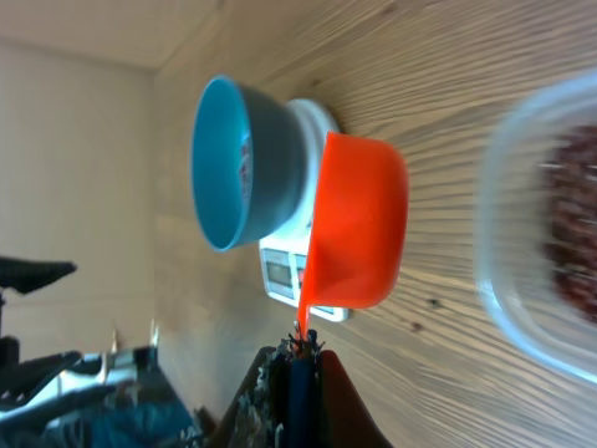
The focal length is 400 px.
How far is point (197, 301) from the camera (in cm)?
80.6
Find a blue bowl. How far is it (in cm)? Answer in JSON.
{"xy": [231, 191], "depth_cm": 47.2}
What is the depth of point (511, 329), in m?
0.172
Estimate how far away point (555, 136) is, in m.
0.175
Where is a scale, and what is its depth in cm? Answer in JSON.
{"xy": [284, 247], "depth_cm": 44.6}
